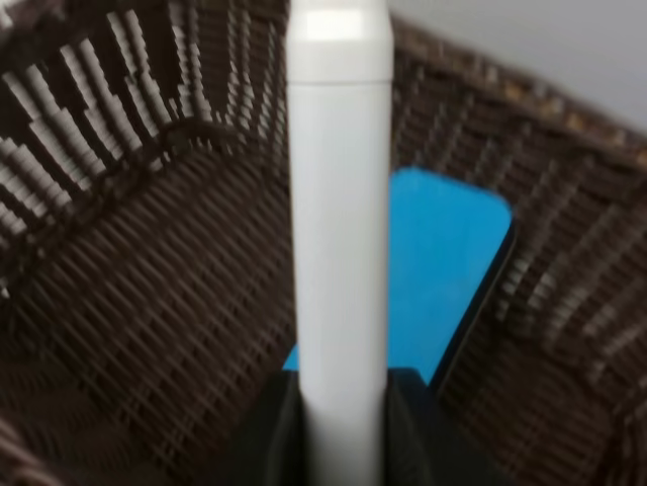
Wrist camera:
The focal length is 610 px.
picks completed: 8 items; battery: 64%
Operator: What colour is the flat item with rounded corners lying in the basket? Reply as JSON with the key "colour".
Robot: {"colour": "blue"}
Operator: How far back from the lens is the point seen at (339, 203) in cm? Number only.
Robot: 8.6
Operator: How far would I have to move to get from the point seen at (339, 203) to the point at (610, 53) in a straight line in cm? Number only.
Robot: 30.4
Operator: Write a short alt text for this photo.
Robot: A white cylindrical object is held upright in front of a flat, rounded item lying in a dark woven basket.
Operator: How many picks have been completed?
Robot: 8 items
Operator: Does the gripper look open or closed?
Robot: The gripper looks closed around the object it is holding.
